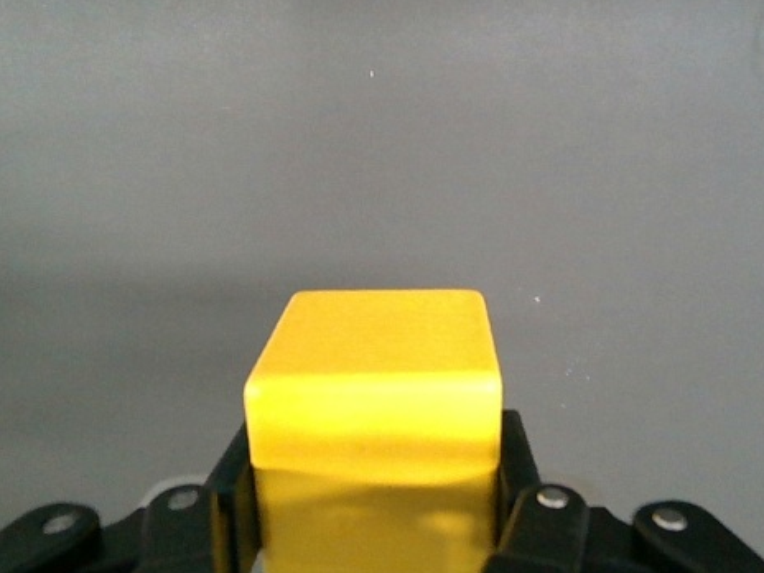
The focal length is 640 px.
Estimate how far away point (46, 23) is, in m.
0.53
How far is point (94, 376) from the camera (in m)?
0.59
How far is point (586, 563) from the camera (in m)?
0.10
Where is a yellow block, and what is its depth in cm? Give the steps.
Location: (372, 428)
Opposite edges: (247, 438), (501, 438)
Span in pixels = 501 − 247 = 254 px
Real span ≈ 5.2 cm
Distance = focal length × real span / span in pixels = 640 × 5.2 / 254 = 13.1 cm
